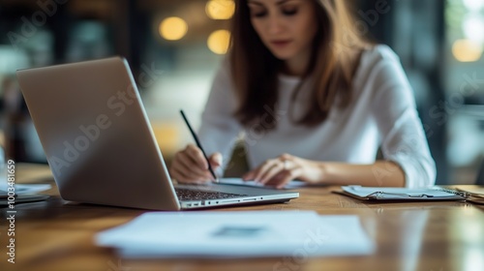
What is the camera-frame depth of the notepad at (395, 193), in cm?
98.2
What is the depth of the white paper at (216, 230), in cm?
61.0
